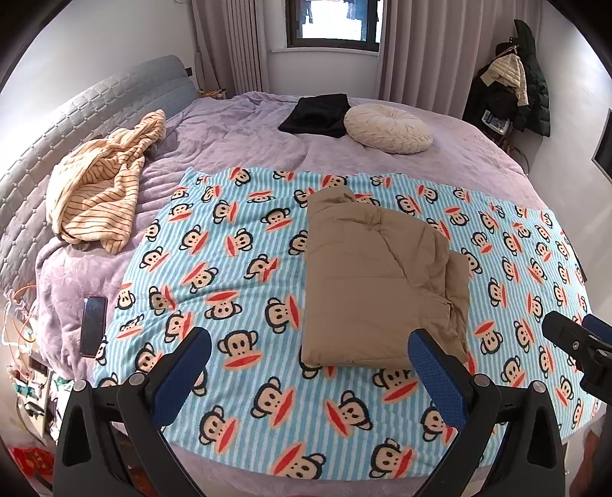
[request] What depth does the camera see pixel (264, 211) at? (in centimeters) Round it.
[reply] 60
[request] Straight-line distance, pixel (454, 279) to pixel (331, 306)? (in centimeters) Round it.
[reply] 24
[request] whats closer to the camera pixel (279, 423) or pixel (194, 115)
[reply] pixel (279, 423)
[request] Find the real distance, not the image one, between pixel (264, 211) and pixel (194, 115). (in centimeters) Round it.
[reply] 89
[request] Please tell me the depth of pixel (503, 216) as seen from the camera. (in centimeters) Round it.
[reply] 57
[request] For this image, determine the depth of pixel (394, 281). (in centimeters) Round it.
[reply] 35
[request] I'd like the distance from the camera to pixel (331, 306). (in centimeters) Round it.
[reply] 35
